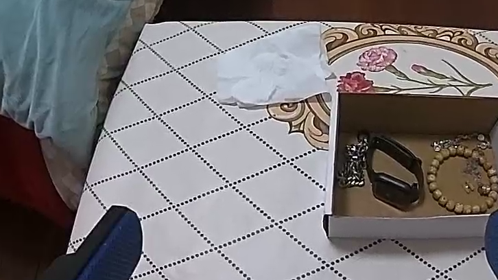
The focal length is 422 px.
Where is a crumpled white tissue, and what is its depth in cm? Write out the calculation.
Position in the image: (274, 67)
Opposite edges: (217, 83), (327, 56)
Span in pixels = sqrt((327 - 217)**2 + (83 - 56)**2) = 113 px
Actual span ~ 13.0 cm
Depth = focal length * actual span / span in pixels = 422 * 13.0 / 113 = 48.5 cm
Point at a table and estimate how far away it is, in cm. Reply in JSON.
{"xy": [239, 271], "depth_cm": 35.2}
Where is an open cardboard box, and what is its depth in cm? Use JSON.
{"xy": [428, 227], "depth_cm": 32.6}
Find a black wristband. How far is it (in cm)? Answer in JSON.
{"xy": [395, 180], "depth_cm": 36.3}
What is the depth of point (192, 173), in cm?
41.1
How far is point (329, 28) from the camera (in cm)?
52.0
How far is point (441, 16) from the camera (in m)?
1.15
